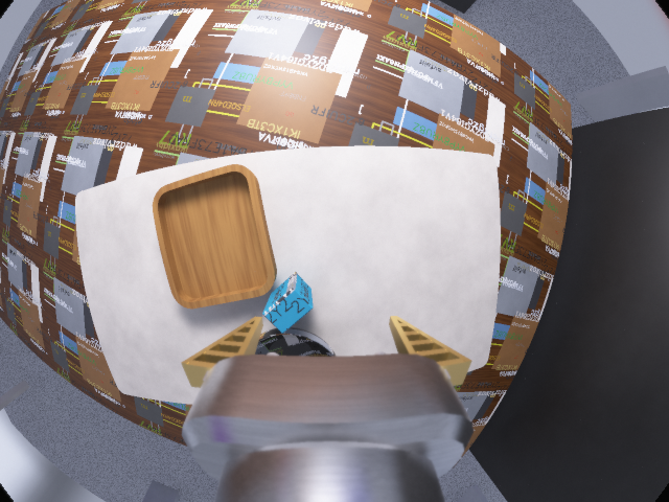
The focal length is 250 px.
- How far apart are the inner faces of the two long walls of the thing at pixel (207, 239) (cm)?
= 11
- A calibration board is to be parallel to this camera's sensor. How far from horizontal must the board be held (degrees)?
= 10
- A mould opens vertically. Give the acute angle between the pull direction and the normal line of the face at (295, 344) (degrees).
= 1
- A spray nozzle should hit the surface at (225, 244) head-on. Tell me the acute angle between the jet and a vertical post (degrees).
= 0
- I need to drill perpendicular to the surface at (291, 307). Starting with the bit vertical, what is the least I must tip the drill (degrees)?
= 0
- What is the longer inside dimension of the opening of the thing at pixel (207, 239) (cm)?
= 12
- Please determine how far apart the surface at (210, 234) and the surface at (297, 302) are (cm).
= 12
